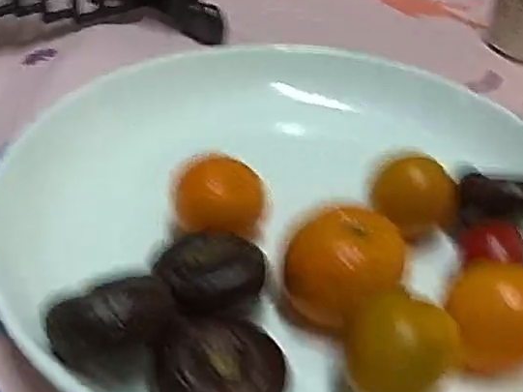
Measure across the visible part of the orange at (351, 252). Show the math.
True size ≈ 4.5 cm
Opposite edges: (287, 301), (391, 223)
Apparent size = √((391 − 287)² + (301 − 223)²) = 130 px
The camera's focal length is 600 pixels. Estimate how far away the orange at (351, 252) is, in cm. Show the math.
Distance from the camera = focal length × true size ÷ apparent size = 600 × 4.5 ÷ 130 = 20.8 cm
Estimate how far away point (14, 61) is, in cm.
38.9
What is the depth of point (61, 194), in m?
0.25
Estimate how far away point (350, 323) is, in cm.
17.6
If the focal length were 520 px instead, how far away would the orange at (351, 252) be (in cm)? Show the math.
Distance from the camera = focal length × true size ÷ apparent size = 520 × 4.5 ÷ 130 = 18.0 cm
